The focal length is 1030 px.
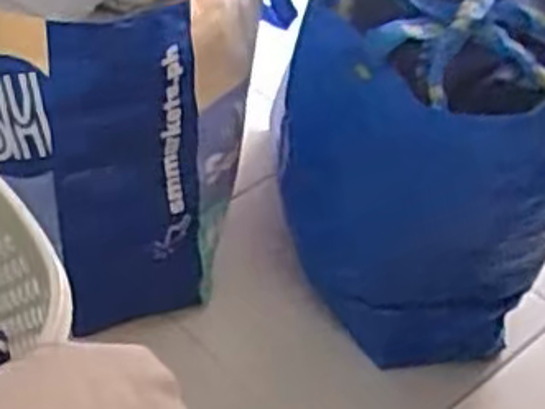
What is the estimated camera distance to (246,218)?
1423mm

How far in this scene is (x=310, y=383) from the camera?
120.0 cm

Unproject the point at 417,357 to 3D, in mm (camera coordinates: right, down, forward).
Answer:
(164, 176, 1245)

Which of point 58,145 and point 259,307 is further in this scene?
point 259,307

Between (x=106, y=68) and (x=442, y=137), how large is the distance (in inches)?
13.30

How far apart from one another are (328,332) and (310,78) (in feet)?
1.003

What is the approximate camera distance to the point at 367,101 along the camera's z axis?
1.067 meters

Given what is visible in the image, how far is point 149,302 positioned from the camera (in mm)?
1221

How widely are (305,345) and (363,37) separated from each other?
371mm

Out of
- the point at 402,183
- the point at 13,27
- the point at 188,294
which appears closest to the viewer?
the point at 13,27

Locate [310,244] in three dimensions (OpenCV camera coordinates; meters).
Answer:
(0.042, 0.047, 1.239)

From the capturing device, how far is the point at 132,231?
116.4 centimetres

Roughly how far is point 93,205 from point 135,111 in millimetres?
123

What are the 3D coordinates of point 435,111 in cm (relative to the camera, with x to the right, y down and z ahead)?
(15.4, -9.0, 103.5)

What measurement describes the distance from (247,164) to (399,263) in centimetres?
34.0

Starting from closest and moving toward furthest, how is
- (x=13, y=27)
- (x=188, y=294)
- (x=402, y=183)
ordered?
(x=13, y=27)
(x=402, y=183)
(x=188, y=294)

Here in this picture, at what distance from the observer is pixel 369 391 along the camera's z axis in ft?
3.967

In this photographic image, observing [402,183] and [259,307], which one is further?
[259,307]

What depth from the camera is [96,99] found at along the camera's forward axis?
1036 mm

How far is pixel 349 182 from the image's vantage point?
1154 mm

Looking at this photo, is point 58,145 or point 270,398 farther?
point 270,398

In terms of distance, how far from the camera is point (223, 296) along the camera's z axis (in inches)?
49.32

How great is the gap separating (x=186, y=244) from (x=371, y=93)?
0.286 m
